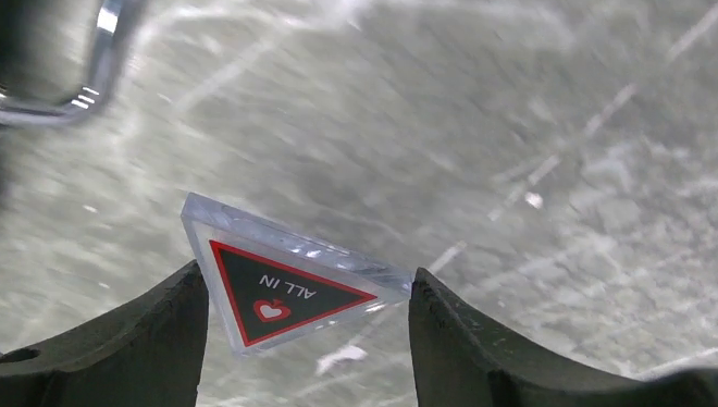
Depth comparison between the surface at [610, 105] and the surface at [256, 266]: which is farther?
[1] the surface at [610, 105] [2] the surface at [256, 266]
1
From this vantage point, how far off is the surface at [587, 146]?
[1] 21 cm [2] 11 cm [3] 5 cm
1
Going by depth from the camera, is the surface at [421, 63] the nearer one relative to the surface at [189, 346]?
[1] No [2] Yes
1
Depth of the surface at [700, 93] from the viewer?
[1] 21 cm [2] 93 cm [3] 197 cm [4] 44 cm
1
